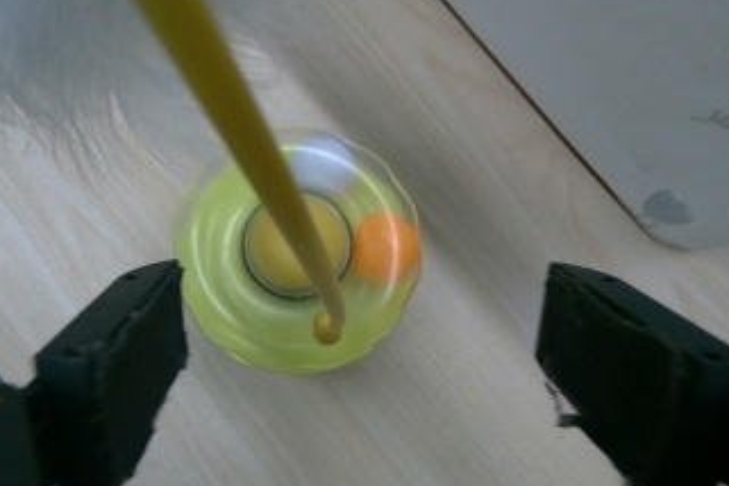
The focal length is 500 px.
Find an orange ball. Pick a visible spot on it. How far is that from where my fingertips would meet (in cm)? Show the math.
Where the fingertips would meet: pixel (356, 287), depth ≈ 11.2 cm
Orange ball: pixel (387, 257), depth ≈ 16.8 cm
Ahead = object depth - fingertip depth = 16.8 - 11.2 = 5.6 cm
Right of the fingertips ≈ 1.5 cm
Down from the fingertips ≈ -0.7 cm
Distance = √(ahead² + right² + down²) = √(5.6² + 1.5² + (-0.7)²) = 5.8 cm
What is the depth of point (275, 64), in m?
0.23
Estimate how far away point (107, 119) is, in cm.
22.8
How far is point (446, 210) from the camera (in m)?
0.23
